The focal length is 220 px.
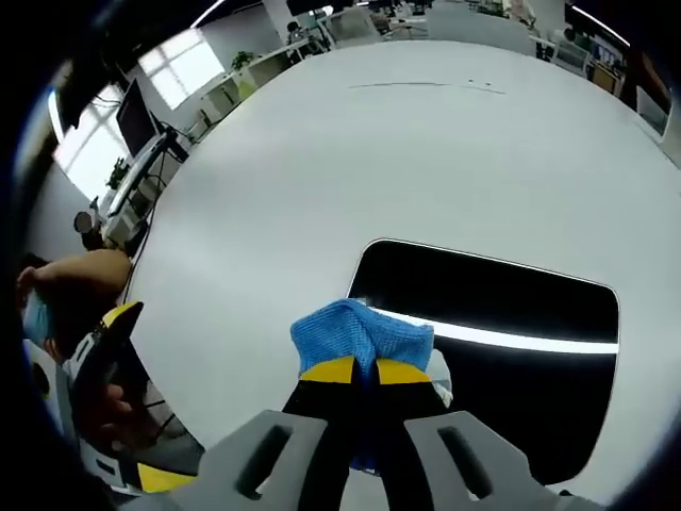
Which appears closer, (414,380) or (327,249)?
(414,380)

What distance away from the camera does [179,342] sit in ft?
0.595

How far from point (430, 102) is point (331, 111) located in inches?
6.00

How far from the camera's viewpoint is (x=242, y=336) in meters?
0.165

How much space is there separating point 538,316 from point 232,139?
0.539 metres

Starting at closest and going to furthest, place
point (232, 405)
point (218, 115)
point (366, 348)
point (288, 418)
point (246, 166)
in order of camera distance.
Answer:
point (288, 418), point (366, 348), point (232, 405), point (246, 166), point (218, 115)

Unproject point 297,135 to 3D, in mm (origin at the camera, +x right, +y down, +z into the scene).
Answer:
(-79, -179, 284)

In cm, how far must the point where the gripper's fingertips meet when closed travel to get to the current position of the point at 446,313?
5.2

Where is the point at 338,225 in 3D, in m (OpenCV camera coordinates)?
(-0.011, -0.028, 0.187)

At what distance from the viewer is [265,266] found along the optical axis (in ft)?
0.622

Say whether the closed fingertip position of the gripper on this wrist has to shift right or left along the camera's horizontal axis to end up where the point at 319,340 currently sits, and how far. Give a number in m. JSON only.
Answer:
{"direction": "left", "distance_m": 0.029}

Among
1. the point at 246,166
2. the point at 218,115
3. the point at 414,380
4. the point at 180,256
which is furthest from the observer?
the point at 218,115

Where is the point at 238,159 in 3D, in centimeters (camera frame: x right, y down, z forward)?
(-18.6, -16.4, 31.0)

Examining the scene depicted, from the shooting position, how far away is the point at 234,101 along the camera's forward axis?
2940 mm

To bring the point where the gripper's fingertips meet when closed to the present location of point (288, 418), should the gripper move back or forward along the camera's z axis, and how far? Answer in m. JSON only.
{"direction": "back", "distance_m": 0.072}

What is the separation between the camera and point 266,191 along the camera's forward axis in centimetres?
24.0

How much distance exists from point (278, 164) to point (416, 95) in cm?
23.3

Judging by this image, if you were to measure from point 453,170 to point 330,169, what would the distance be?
0.125m

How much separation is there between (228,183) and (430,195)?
0.276m

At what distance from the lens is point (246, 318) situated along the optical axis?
17.1cm

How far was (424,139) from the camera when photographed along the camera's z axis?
0.693ft

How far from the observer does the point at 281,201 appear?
223mm

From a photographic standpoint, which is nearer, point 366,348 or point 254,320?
point 366,348

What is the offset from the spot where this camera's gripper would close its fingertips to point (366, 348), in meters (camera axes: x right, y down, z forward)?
(-0.004, -0.011, -0.024)

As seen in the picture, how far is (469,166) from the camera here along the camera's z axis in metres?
0.179

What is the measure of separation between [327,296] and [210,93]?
455.3 cm

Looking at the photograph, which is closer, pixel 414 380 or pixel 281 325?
pixel 414 380
